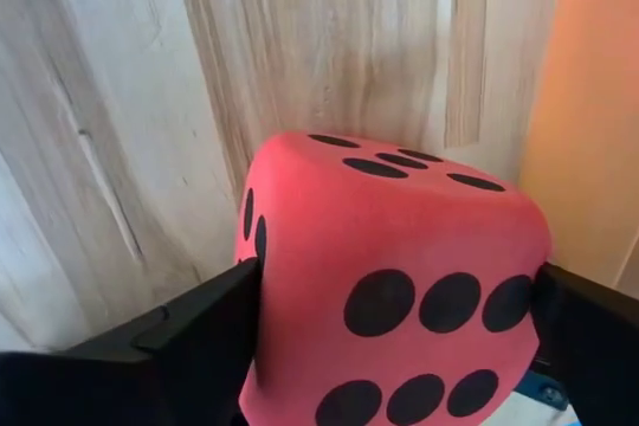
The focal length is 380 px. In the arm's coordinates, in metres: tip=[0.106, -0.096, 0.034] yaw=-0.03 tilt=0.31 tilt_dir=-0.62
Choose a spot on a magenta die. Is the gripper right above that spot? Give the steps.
Magenta die: pixel (387, 284)
Where the gripper would land: (396, 282)
Gap right in the image ≈ -0.011 m
Gap up in the image ≈ 0.019 m
Image right, in the arm's axes = (cos(yaw), sin(yaw)) = (cos(-0.03), sin(-0.03)) = (1.000, -0.030)
Image up, in the arm's axes = (-sin(yaw), cos(yaw)) = (0.030, 1.000)
Move = gap right · image right + gap up · image up = -0.011 · (1.000, -0.030) + 0.019 · (0.030, 1.000) = (-0.010, 0.019) m
Goal = tip + move = (0.106, -0.096) + (-0.010, 0.019) = (0.096, -0.077) m
Length of the move = √((-0.010)² + 0.019²) = 0.021 m
Lined up (within 0.02 m)? 0.021 ≥ 0.02, so no
